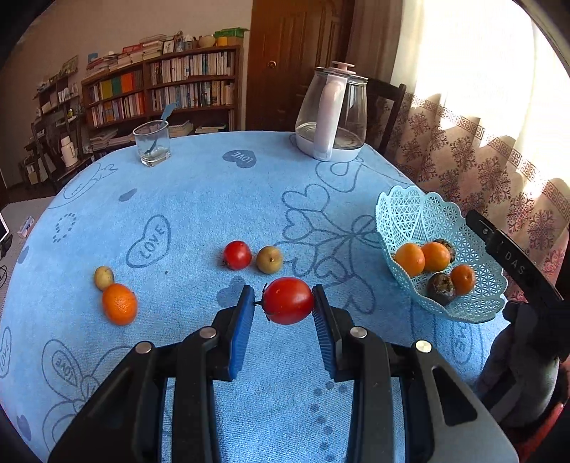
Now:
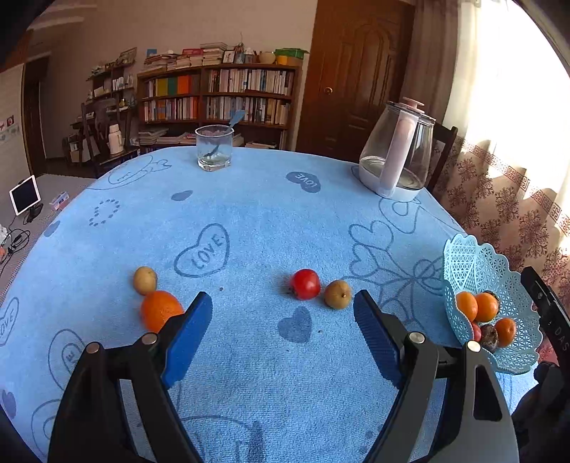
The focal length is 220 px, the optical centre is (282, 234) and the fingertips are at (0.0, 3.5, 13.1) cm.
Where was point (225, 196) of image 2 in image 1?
[165, 187]
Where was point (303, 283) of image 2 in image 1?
[234, 254]
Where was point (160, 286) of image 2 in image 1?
[116, 280]
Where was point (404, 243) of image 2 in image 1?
[341, 201]
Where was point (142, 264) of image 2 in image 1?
[100, 265]
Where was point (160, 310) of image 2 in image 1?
[116, 300]
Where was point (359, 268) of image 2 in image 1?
[292, 232]
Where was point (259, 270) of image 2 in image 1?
[197, 249]
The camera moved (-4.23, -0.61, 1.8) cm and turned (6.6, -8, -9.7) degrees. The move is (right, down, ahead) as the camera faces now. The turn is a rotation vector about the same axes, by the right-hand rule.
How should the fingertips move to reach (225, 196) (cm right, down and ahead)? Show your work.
Same point in image 1: (165, 187)
Lens distortion: too large to triangulate
Depth by eye ≈ 32.0 cm
Right of the camera ≈ -8.7 cm
Down from the camera ≈ -5.7 cm
From the fingertips = (right, down, depth) - fingertips = (-8.7, -5.7, 32.0) - (0.0, 3.5, 13.1) = (-8.7, -9.2, 18.9) cm
Between the fingers? no
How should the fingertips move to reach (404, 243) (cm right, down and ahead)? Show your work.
Same point in image 1: (341, 201)
Lens distortion: too large to triangulate
Depth by eye ≈ 28.8 cm
Right of the camera ≈ 17.9 cm
Down from the camera ≈ 1.2 cm
From the fingertips = (right, down, depth) - fingertips = (17.9, 1.2, 28.8) - (0.0, 3.5, 13.1) = (17.9, -2.3, 15.7) cm
Between the fingers? no
